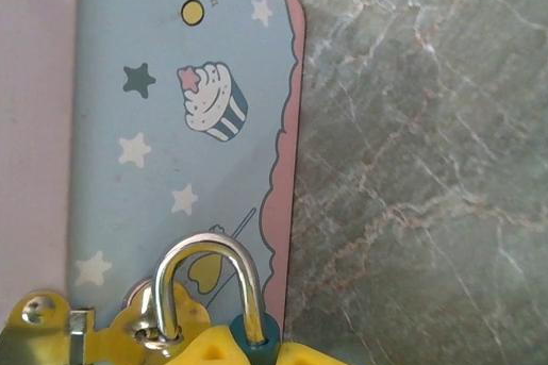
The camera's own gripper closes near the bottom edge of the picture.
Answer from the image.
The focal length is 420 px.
Self-check: in my camera frame, up or down to aim at the shackle at pixel (206,239)?
A) up
B) down
Answer: A)
How far apart sideways are the gripper tips and the hasp at pixel (39,353), and in what direction?
A) left by 4 cm
B) right by 4 cm
Answer: A)
To get my fingers lined up with the tin at pixel (182,145), which way and how far do I move sideways (cm)? Round it.
Answer: left by 2 cm
In this wrist-cam shot, should you move up or down to point straight at the hasp at pixel (39,353)?
A) down
B) up
Answer: B)
What is the up/down distance the TCP must travel in the tool frame to align with the tin at pixel (182,145)?
A) down by 5 cm
B) up by 5 cm
Answer: B)
